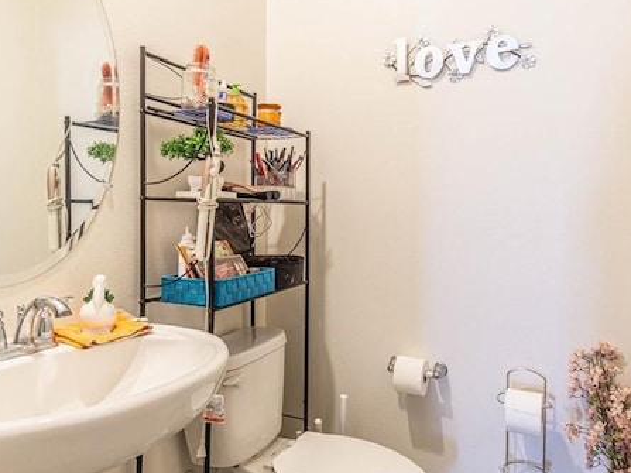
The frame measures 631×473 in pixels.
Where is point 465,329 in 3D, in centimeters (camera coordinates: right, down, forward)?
(51, 31, 159)

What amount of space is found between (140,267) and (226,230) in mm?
326

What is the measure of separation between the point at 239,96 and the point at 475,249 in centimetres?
91

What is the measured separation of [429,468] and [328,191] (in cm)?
105

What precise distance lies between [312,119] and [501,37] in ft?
2.40

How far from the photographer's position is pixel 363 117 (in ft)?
5.66

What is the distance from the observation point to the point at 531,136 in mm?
1471

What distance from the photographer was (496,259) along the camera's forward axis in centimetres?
154

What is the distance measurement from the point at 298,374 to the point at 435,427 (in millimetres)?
549

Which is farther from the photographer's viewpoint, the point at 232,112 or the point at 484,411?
the point at 484,411

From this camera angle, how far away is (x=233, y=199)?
50.9 inches

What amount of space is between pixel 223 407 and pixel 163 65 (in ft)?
3.21

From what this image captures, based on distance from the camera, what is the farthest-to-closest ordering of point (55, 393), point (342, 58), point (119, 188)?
point (342, 58), point (119, 188), point (55, 393)

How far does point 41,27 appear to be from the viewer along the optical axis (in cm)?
105

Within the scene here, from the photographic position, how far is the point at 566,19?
1.40 m

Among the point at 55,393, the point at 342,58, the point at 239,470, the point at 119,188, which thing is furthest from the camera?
the point at 342,58

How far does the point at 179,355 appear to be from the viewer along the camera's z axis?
106 cm

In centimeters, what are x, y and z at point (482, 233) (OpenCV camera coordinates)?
(56, -1, 155)

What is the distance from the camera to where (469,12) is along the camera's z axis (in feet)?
5.02

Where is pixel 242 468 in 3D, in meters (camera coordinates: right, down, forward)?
(-0.22, 0.70, 1.47)

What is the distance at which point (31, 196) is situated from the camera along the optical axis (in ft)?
3.44

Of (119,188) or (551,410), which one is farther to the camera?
(551,410)

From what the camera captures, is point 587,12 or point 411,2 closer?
point 587,12
